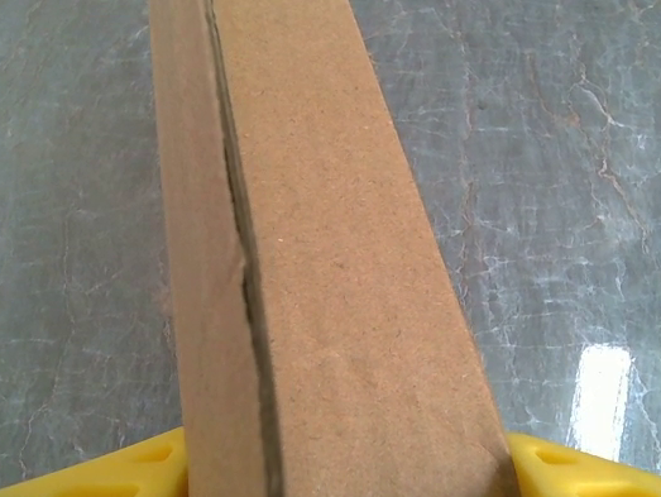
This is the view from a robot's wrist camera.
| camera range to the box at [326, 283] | 81 millimeters. |
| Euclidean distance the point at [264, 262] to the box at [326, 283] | 11 millimeters. |
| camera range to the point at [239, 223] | 84 millimeters. |
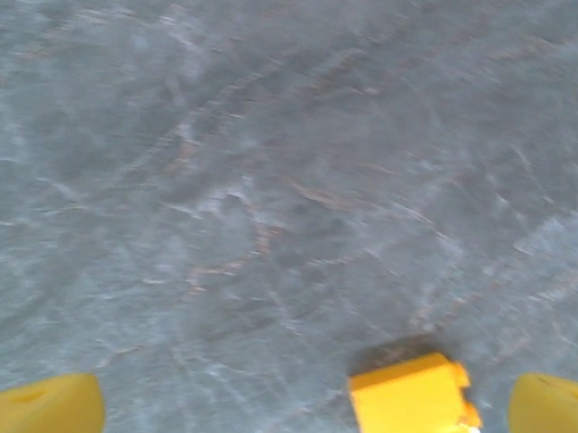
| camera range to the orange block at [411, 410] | 156 millimeters. |
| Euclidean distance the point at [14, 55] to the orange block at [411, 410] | 208 millimeters. |
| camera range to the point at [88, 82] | 182 millimeters. |
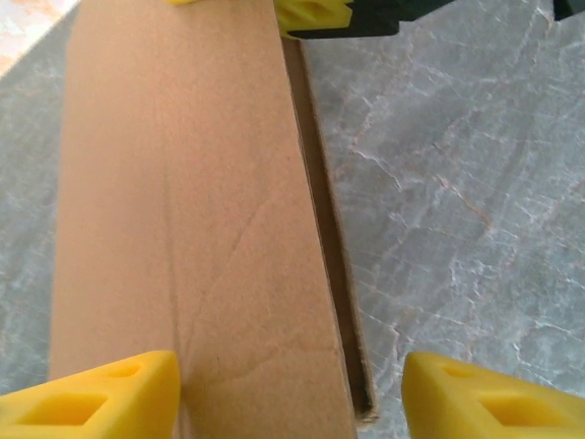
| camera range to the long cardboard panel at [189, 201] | 109 millimeters. |
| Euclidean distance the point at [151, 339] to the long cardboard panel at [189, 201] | 41 millimeters. |
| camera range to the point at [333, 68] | 277 millimeters. |
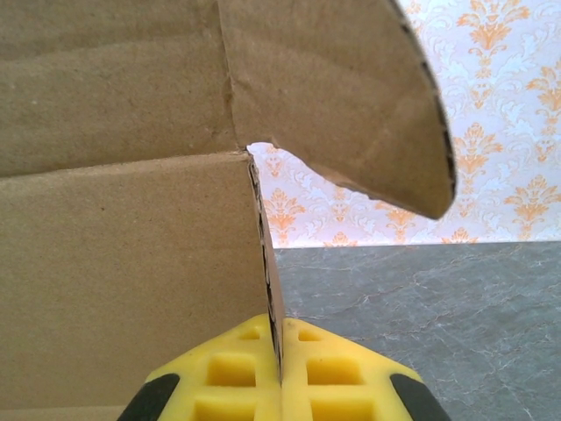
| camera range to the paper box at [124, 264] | 99 millimeters. |
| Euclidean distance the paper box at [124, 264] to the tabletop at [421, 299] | 281 millimeters. |
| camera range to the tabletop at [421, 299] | 311 millimeters. |
